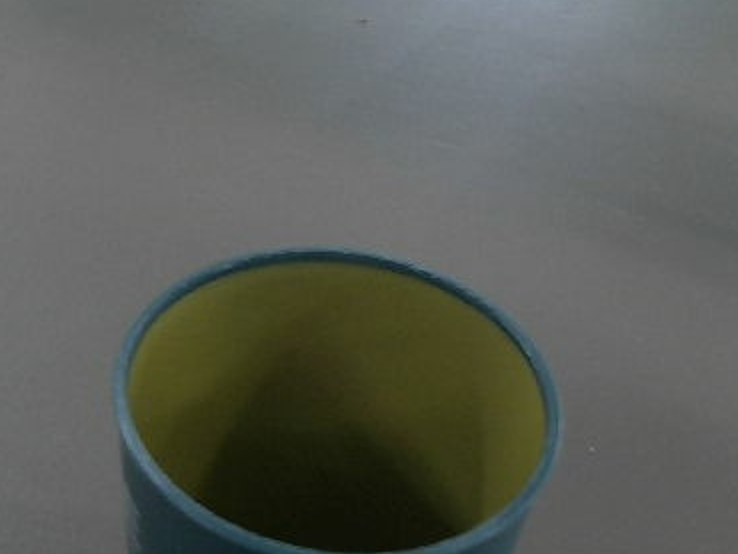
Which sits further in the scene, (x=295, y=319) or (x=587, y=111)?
(x=587, y=111)

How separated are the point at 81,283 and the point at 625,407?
197 mm

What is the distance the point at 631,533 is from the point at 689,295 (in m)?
0.135

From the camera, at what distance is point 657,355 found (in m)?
0.346

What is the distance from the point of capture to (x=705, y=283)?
0.389m

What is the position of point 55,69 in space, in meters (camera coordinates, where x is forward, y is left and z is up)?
(0.469, 0.159, 0.105)

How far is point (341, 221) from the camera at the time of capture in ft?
1.282

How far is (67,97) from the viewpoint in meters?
0.447

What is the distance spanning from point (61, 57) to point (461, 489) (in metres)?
0.364

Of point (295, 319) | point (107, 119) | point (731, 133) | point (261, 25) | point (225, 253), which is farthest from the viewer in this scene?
point (261, 25)

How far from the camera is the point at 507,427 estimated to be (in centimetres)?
19.2

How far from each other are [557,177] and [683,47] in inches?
8.39

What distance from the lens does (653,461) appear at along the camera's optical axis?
301 mm

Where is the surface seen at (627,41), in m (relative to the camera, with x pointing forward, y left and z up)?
(0.596, -0.159, 0.146)

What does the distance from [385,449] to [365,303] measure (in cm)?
3.8

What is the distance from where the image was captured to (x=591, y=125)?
0.495 m

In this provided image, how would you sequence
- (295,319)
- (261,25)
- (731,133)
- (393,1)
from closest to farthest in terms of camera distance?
(295,319) → (731,133) → (261,25) → (393,1)

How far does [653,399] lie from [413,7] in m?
0.354

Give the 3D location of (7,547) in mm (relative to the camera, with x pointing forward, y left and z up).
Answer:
(240, 97, -72)

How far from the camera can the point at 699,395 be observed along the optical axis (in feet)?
1.086

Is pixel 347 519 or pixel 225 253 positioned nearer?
pixel 347 519

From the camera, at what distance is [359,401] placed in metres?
0.217
